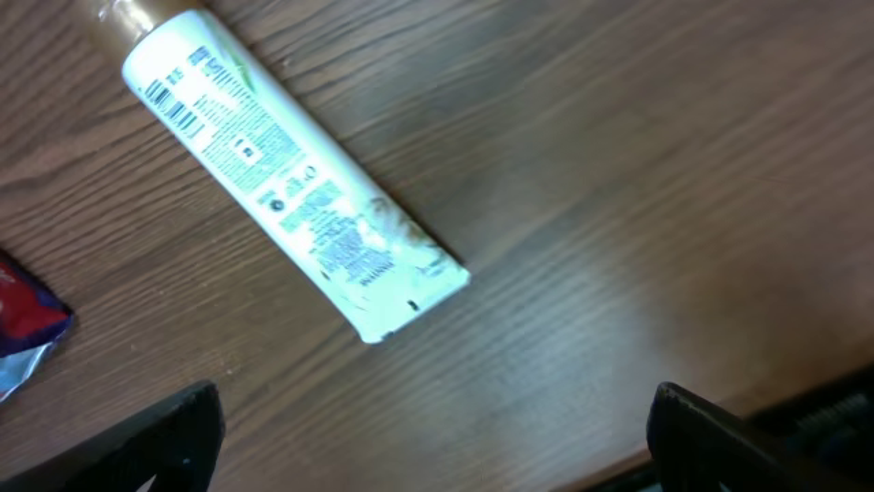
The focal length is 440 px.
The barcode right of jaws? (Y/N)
N
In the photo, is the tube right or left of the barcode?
Right
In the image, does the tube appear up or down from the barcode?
Down
